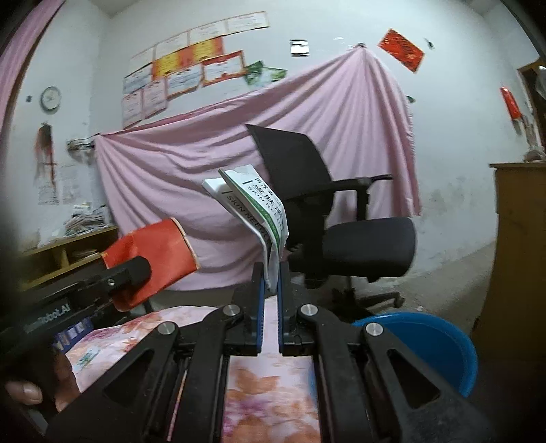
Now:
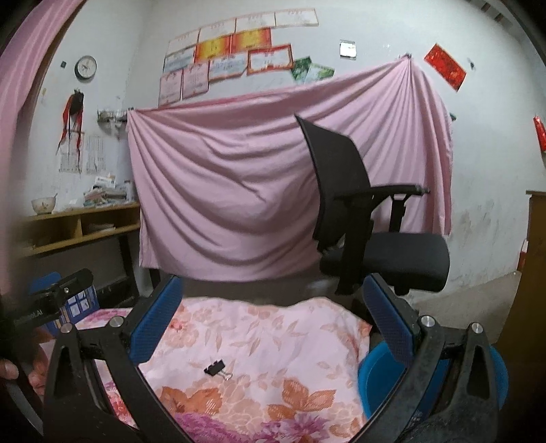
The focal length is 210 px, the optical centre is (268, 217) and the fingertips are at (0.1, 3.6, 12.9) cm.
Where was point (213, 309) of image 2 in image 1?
[184, 316]
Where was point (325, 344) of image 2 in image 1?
[273, 337]
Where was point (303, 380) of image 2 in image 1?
[253, 368]
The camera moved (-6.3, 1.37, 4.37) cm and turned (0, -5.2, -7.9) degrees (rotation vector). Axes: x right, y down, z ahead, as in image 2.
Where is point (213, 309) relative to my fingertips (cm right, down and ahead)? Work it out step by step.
In image 1: (184, 316)
Lens distortion: too large to triangulate
Estimated depth ~ 32.8 cm
Right of the camera ~ -9.6 cm
Down from the camera ~ 16.0 cm
From the fingertips = (right, down, depth) - fingertips = (-9.6, 16.0, 32.8) - (0.1, 3.6, 12.9) = (-9.7, 12.4, 19.9) cm
Between the fingers? no
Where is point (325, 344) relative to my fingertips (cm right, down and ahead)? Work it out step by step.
In image 1: (273, 337)
Lens distortion: too large to triangulate
Estimated depth ~ 22.1 cm
Right of the camera ~ 7.1 cm
Down from the camera ~ 16.0 cm
From the fingertips = (right, down, depth) - fingertips = (7.1, 16.0, 22.1) - (0.1, 3.6, 12.9) = (7.0, 12.4, 9.2) cm
Between the fingers? no
